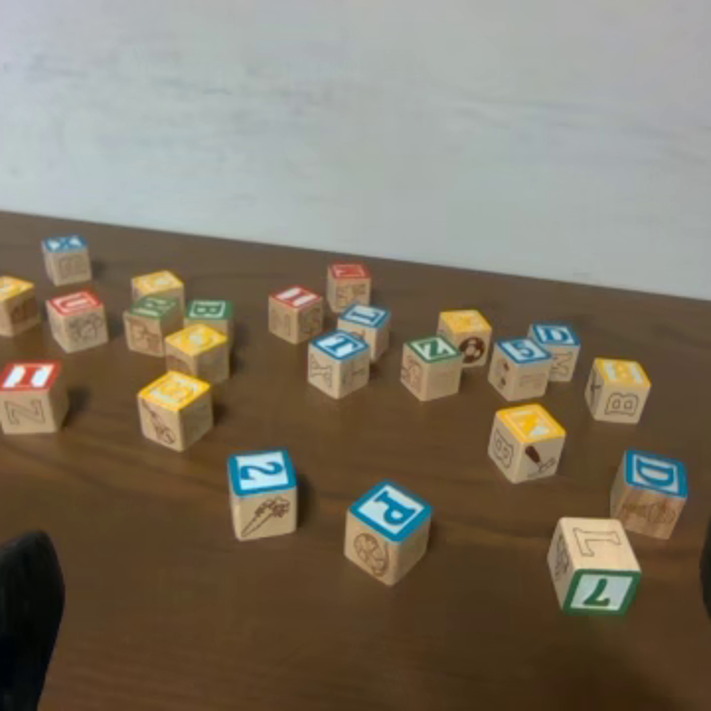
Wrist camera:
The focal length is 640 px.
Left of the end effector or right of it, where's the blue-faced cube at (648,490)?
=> Right.
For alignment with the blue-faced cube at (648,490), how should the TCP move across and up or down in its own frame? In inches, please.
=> 5.4 inches to the right and 5.0 inches down.
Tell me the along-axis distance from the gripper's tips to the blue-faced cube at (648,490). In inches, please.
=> ~7.7 inches.
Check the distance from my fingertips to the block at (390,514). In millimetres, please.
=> ~203 millimetres.
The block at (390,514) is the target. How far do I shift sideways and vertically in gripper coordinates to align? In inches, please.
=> 0.2 inches to the right and 4.6 inches down.
